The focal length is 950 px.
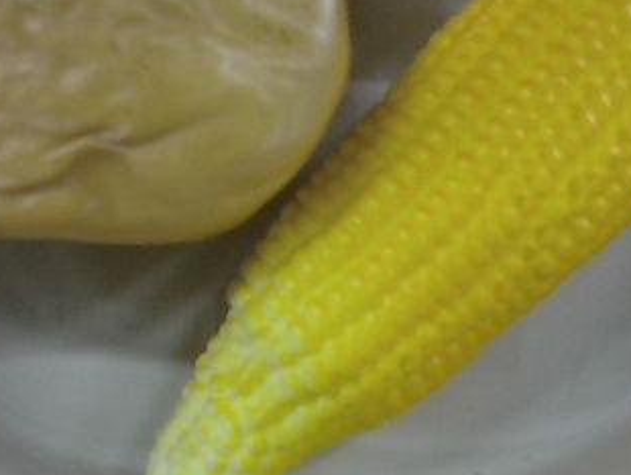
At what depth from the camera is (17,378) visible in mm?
181

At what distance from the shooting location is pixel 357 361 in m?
0.161

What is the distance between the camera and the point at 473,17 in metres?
0.173

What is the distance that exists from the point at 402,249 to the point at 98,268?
0.063m

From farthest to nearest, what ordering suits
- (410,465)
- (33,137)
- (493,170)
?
(410,465), (493,170), (33,137)

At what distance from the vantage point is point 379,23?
0.199 meters

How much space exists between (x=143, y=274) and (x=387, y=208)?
0.176 ft

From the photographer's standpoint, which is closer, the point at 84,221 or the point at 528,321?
the point at 84,221

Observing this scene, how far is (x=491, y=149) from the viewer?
0.530 ft

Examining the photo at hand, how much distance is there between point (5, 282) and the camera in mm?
184

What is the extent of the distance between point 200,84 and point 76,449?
0.079 meters

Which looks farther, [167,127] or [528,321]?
[528,321]

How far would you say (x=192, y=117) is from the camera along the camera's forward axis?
5.65 inches

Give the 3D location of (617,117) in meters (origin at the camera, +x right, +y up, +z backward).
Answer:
(0.051, 0.020, -0.163)

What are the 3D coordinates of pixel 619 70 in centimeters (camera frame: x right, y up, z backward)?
(5.1, 2.8, -16.3)

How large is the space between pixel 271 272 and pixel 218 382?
21mm

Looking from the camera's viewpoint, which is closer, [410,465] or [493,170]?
[493,170]

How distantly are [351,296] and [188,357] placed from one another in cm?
4.2

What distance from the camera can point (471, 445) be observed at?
0.622ft

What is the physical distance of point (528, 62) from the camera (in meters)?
0.165

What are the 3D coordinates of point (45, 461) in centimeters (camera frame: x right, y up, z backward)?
(-5.1, -4.2, -17.5)

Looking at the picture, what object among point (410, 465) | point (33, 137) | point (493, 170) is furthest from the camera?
point (410, 465)

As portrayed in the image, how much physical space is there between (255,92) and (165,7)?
18 millimetres
